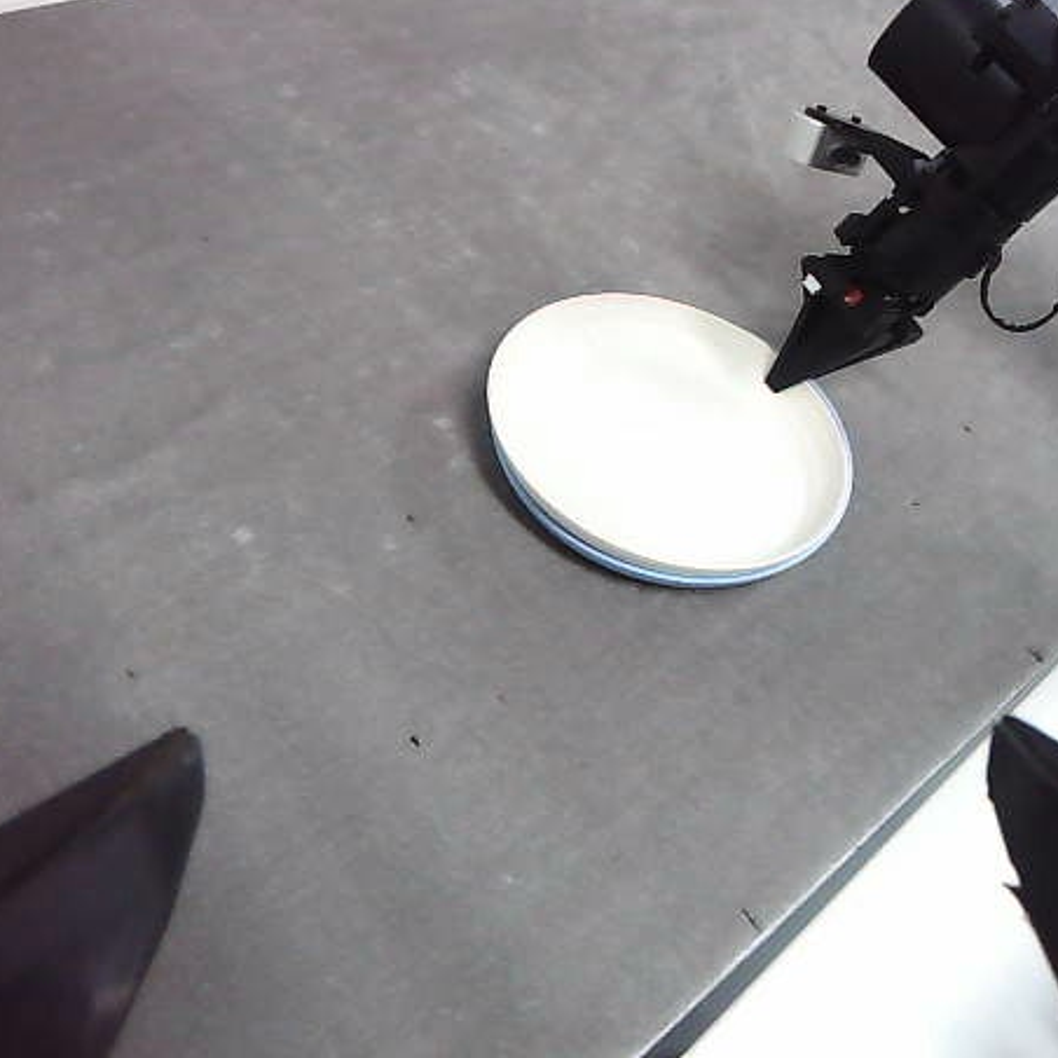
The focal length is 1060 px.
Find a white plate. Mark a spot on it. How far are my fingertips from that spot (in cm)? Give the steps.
Where the fingertips would meet: at (608, 752), depth ≈ 12.3 cm
White plate: at (637, 420), depth ≈ 59.3 cm
Ahead = object depth − fingertip depth = 59.3 − 12.3 = 47.0 cm
Right of the fingertips ≈ 2.0 cm
Down from the fingertips ≈ -7.3 cm
Straight-line distance = √(ahead² + right² + down²) = √(47.0² + 2.0² + (-7.3)²) = 47.6 cm
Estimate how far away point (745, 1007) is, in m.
0.419
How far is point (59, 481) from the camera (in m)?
0.513
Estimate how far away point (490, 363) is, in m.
0.617
